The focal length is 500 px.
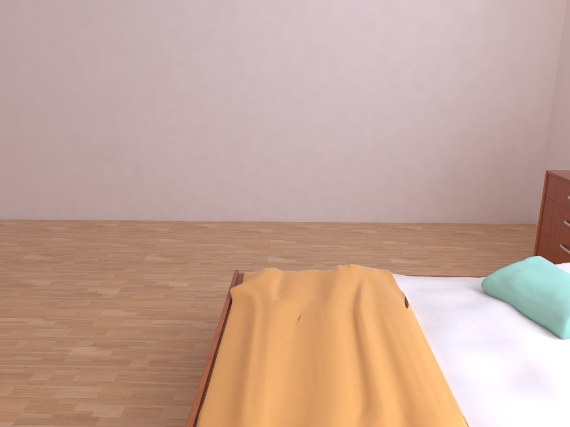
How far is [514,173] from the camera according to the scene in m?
3.97

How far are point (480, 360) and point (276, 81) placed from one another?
274 centimetres

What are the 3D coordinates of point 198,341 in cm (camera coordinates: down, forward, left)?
(59, 233, 40)

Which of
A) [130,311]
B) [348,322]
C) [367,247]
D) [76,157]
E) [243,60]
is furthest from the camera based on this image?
[76,157]

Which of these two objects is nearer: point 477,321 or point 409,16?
point 477,321

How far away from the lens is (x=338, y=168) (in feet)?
13.1

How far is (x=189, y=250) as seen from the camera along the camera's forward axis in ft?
11.4

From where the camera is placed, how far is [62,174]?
4071 millimetres

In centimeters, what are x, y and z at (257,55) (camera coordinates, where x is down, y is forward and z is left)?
(-119, 377, 21)

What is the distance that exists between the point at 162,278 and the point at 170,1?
206 centimetres

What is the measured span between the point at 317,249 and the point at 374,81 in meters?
1.37

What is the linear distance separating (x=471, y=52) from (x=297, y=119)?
1.39m

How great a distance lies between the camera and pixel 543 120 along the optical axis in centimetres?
385

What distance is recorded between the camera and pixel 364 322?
1793mm

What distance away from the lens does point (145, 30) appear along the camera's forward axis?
12.3ft

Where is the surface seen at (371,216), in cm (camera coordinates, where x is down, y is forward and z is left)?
(2, 410, -70)

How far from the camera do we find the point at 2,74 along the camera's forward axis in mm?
3860

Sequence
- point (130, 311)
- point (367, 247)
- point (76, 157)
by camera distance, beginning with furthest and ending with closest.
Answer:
point (76, 157)
point (367, 247)
point (130, 311)

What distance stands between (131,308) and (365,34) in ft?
8.33

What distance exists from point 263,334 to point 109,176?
2.78 meters

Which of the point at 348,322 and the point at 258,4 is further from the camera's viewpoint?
the point at 258,4

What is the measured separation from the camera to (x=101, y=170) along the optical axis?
4.05m

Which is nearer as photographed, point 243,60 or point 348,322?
point 348,322
